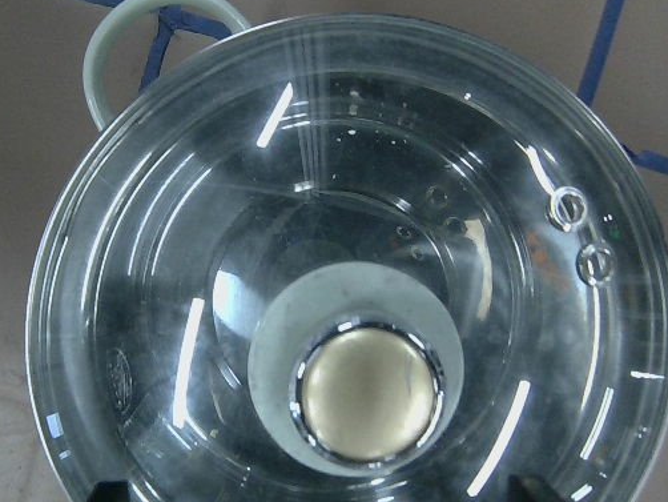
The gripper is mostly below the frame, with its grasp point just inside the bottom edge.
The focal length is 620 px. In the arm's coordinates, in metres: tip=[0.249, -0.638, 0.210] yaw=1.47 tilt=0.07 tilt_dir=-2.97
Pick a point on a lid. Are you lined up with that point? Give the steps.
Lid: pixel (353, 284)
Where the gripper would land: (312, 468)
Gap right in the picture ≈ 0.013 m
Gap up in the picture ≈ 0.054 m
Picture right, in the arm's axes = (cos(yaw), sin(yaw)) = (cos(1.47), sin(1.47)) = (0.101, 0.995)
Picture up, in the arm's axes = (-sin(yaw), cos(yaw)) = (-0.995, 0.101)
Move = gap right * picture right + gap up * picture up = 0.013 * (0.101, 0.995) + 0.054 * (-0.995, 0.101) = (-0.052, 0.018) m
Target = tip + move = (0.249, -0.638) + (-0.052, 0.018) = (0.197, -0.620) m
Length of the move = sqrt((-0.052)^2 + 0.018^2) = 0.055 m
Lined up (within 0.02 m)? 0.055 >= 0.02, so no
